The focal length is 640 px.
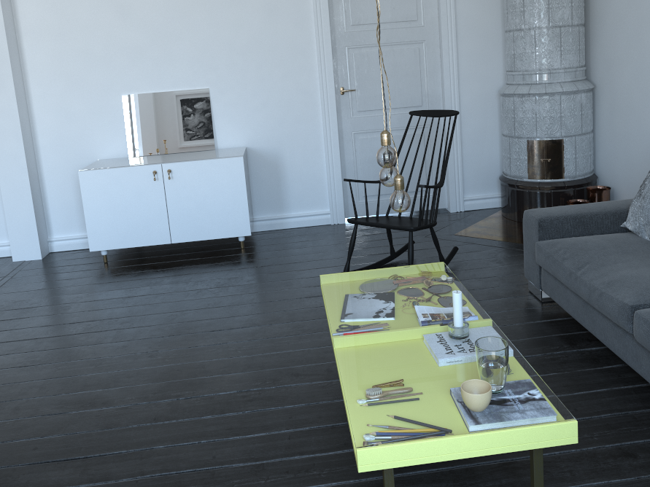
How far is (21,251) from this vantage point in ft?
17.1

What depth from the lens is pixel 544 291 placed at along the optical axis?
3454 mm

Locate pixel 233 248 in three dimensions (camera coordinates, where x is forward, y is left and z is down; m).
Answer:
(5.08, 0.72, 0.03)

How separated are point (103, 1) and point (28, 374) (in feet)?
9.90

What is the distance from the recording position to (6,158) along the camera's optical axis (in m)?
5.00

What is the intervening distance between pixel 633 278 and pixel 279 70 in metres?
3.34

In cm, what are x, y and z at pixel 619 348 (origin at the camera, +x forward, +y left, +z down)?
(271, -123, 43)

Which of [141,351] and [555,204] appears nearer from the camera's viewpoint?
[141,351]

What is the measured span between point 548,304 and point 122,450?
225 cm

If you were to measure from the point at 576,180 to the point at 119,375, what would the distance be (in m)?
3.55

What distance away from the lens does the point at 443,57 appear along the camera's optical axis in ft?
17.0

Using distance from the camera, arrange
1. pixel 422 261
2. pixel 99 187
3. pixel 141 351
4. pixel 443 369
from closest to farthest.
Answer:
pixel 141 351 → pixel 422 261 → pixel 99 187 → pixel 443 369

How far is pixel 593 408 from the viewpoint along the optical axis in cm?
255

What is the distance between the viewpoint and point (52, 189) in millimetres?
5287

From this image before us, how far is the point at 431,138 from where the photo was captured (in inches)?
215

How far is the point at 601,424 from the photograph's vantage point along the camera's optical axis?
8.04 ft

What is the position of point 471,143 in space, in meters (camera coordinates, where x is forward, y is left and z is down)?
(5.45, -1.26, -0.85)

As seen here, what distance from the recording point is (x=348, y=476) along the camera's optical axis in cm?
231

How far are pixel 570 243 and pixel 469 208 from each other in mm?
2341

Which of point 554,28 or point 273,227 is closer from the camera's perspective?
point 554,28

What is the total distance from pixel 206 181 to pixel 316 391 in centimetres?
238

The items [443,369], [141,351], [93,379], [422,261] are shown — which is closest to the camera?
[93,379]

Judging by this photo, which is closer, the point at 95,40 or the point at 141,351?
the point at 141,351
